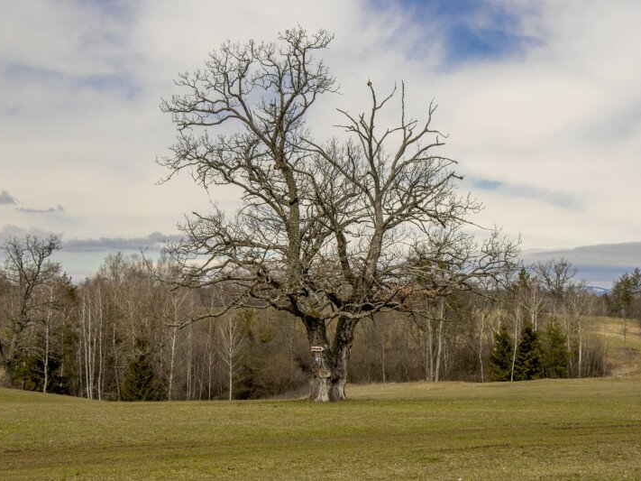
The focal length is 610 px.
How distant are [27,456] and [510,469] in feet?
33.4

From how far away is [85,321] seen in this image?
67.0 metres

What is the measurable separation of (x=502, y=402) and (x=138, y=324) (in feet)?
145

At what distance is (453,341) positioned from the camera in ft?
259

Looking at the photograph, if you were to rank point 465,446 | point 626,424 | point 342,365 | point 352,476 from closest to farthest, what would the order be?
point 352,476, point 465,446, point 626,424, point 342,365

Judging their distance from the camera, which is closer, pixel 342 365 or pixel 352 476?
pixel 352 476

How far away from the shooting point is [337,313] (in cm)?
2444

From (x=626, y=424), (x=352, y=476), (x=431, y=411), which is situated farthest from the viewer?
(x=431, y=411)

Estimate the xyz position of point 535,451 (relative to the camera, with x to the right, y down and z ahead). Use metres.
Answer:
(4.78, 4.68, 13.60)

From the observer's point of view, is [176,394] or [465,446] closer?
[465,446]

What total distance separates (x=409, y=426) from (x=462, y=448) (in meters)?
3.62

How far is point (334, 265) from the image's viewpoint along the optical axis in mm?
24920

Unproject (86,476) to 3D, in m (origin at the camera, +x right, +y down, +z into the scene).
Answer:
(-4.33, 4.36, 11.37)

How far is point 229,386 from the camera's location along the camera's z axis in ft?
210

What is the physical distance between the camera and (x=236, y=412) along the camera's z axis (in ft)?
69.9

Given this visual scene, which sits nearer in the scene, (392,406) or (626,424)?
(626,424)

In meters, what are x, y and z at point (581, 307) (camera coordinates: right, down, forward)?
(33.83, 8.66, 79.63)

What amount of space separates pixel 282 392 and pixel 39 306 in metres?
29.0

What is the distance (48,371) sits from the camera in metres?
60.3

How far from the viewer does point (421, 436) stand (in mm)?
15936

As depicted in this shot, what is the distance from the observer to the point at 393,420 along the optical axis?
18883mm

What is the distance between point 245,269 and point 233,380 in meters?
48.3

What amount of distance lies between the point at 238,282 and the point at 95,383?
5011 cm
